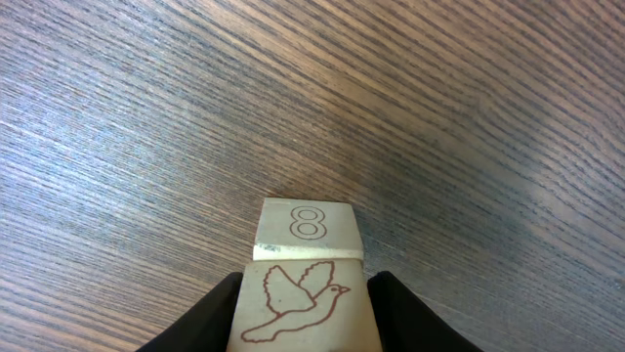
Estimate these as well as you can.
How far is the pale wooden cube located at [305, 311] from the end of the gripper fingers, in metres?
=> 0.025 m.
